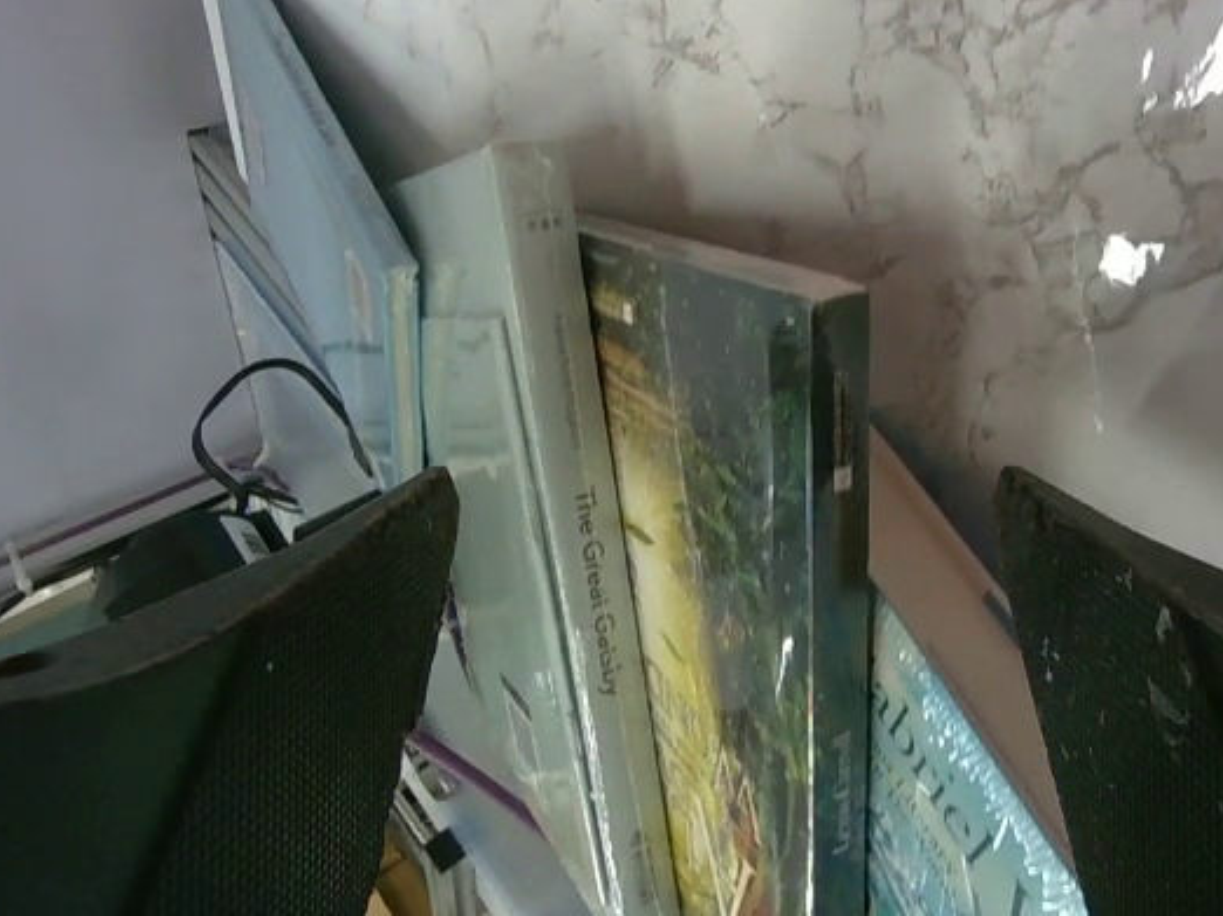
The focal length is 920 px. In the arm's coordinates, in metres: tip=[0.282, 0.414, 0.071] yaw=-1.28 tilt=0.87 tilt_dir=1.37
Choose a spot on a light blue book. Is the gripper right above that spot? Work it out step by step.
Light blue book: at (333, 237)
Where the gripper would land: (786, 446)
Error right in the picture ≈ -0.234 m
Error up in the picture ≈ -0.029 m, after correcting for the viewing angle (in raw pixels, the point is above the landing spot)
Picture right, in the arm's axes = (cos(yaw), sin(yaw)) = (cos(-1.28), sin(-1.28)) = (0.287, -0.958)
Picture up, in the arm's axes = (-sin(yaw), cos(yaw)) = (0.958, 0.287)
Move = error right × picture right + error up × picture up = -0.234 × (0.287, -0.958) + (-0.029) × (0.958, 0.287) = (-0.095, 0.216) m
Target = tip + move = (0.282, 0.414) + (-0.095, 0.216) = (0.187, 0.630) m
Distance to move = √((-0.095)² + 0.216²) = 0.236 m
Lined up (within 0.02 m)? 0.236 ≥ 0.02, so no
